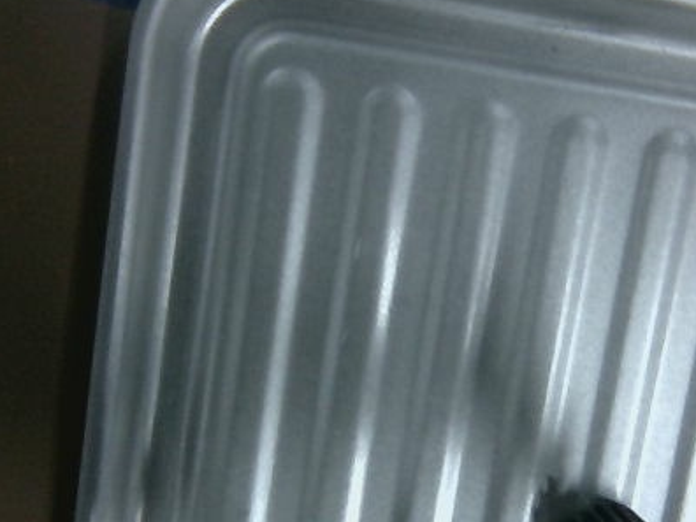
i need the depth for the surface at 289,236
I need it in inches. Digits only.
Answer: 6.8
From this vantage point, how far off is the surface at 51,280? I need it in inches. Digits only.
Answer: 6.9
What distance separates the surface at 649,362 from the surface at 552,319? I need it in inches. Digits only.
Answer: 0.9
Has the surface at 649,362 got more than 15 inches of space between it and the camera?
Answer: no
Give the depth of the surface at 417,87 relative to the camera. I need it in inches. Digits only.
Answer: 6.7
